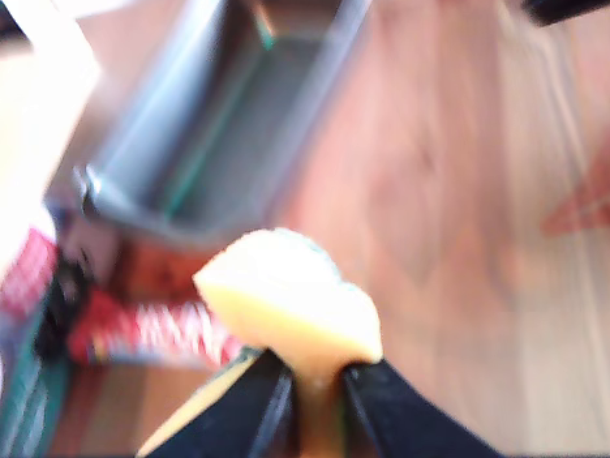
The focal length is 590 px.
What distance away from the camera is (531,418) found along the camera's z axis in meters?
0.305

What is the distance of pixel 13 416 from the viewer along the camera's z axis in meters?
0.368

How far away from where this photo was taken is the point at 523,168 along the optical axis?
0.381 meters

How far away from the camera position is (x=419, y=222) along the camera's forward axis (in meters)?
0.388

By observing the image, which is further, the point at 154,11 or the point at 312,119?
the point at 154,11

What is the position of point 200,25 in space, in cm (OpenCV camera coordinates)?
(-8.4, -16.4, 47.3)

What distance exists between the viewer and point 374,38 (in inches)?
19.34

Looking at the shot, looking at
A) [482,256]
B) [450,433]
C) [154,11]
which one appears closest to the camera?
[450,433]

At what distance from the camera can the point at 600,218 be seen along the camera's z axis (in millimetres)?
347

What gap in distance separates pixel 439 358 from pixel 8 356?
266 millimetres

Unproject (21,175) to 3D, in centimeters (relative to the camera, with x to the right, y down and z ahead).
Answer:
(-16.1, -3.0, 33.5)

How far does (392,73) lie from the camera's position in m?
0.464

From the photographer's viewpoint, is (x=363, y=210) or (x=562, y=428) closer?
(x=562, y=428)

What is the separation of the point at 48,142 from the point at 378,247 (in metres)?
0.214

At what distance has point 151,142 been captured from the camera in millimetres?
451

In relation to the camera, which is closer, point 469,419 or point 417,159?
point 469,419

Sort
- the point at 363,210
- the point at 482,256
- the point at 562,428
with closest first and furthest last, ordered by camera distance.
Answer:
the point at 562,428
the point at 482,256
the point at 363,210

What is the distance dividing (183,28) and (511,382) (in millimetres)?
357

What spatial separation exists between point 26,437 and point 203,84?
0.952 ft

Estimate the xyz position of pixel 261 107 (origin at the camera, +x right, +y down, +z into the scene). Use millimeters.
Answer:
(-37, -102, 493)

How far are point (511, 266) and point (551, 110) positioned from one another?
0.395 feet

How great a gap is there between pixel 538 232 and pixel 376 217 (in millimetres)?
103

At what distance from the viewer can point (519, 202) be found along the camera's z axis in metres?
0.370
